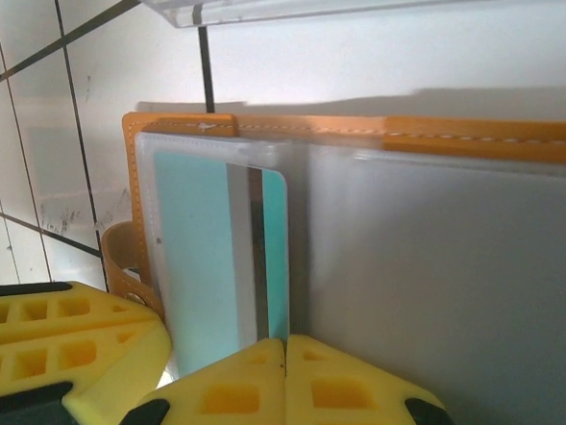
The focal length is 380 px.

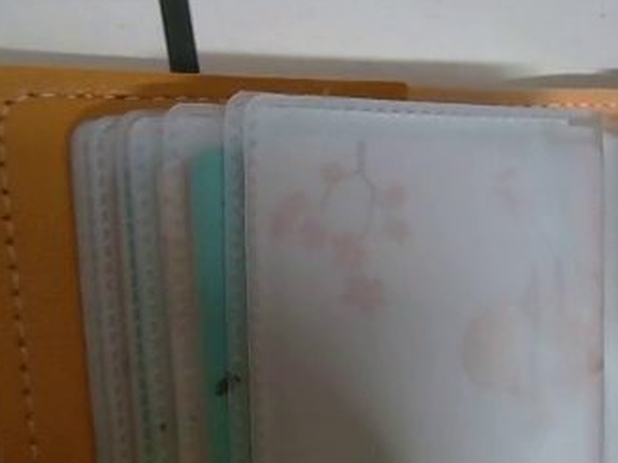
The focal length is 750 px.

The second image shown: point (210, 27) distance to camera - 10 cm
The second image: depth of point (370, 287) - 9 cm
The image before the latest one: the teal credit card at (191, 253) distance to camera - 11 cm
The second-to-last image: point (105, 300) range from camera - 13 cm
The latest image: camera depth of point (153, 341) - 9 cm
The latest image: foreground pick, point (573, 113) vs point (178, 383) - point (178, 383)
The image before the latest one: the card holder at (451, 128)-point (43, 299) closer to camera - the card holder at (451, 128)
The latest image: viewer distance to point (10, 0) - 9 cm
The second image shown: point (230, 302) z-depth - 9 cm
